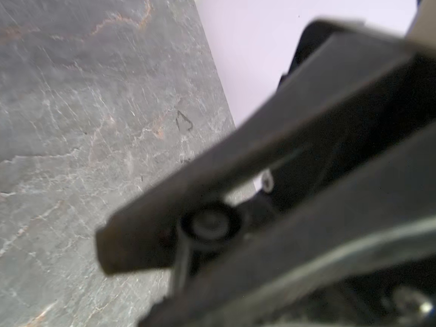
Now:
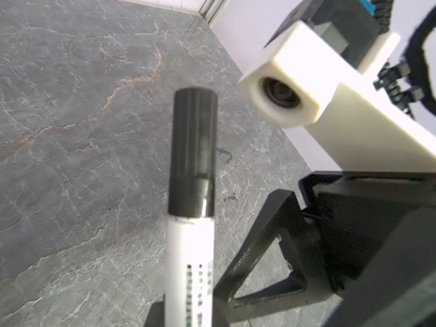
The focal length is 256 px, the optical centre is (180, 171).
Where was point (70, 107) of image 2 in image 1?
[60, 18]
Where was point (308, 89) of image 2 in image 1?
moved
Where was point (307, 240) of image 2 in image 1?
moved
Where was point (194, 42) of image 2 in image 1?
[179, 8]
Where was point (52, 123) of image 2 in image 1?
[40, 26]
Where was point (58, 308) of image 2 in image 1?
[29, 207]
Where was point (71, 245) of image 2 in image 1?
[47, 154]
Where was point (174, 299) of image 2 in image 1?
moved
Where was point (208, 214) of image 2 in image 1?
moved
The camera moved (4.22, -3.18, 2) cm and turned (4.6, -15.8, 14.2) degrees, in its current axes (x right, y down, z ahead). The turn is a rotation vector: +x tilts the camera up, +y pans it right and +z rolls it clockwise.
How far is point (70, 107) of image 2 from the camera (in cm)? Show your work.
In image 1: (60, 18)
Lens distortion: small, but non-square pixels can throw off triangulation
Depth by eye: about 26.7 cm
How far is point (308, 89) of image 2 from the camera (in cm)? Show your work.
In image 1: it moved, so can't triangulate
Depth by eye: about 8.6 cm
